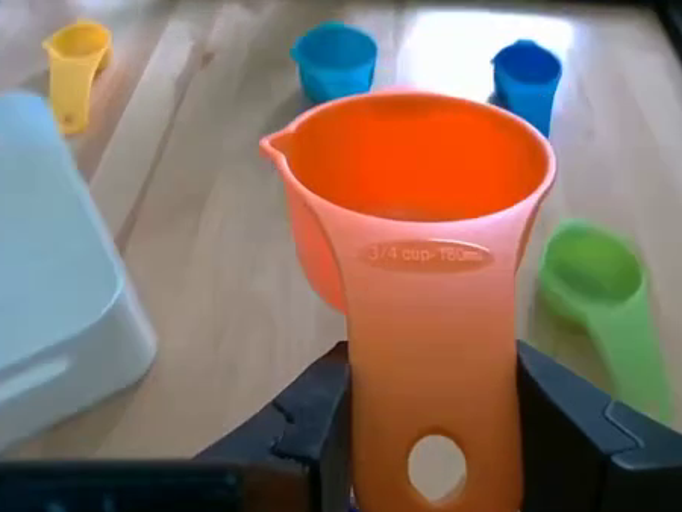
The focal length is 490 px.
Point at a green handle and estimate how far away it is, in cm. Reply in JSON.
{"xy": [619, 324], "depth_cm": 28.7}
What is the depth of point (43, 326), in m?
0.299
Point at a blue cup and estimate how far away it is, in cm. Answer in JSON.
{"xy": [335, 52], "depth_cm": 43.6}
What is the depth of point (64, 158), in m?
0.275
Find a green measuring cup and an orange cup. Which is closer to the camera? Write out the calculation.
Green measuring cup: pixel (591, 270), depth ≈ 33.7 cm
Orange cup: pixel (417, 168), depth ≈ 16.7 cm
Comparison: 16.7 < 33.7
Closer to the camera: orange cup
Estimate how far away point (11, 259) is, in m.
0.326
